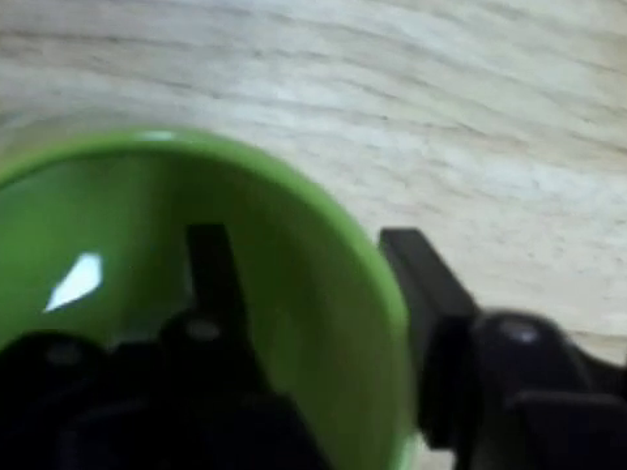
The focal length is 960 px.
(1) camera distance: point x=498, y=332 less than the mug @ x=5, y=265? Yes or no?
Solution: yes
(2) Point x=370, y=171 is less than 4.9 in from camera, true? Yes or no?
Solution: no
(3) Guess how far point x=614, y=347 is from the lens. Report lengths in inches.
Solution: 11.9 in
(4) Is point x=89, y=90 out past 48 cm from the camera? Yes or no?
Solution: no
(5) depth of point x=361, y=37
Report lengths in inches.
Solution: 9.7 in
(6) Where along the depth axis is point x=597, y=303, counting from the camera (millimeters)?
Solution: 295 mm
